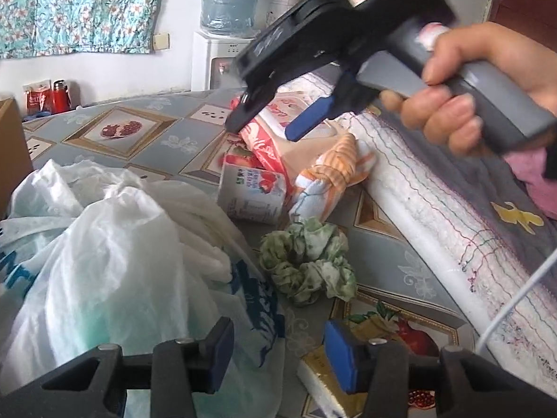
[request] Which lies at the greater depth: the green scrunchie or the white plastic bag at (99,254)?
[reply] The green scrunchie
[request] 10 centimetres wide hole, the green scrunchie pass or not
(Y/N)
[reply] Y
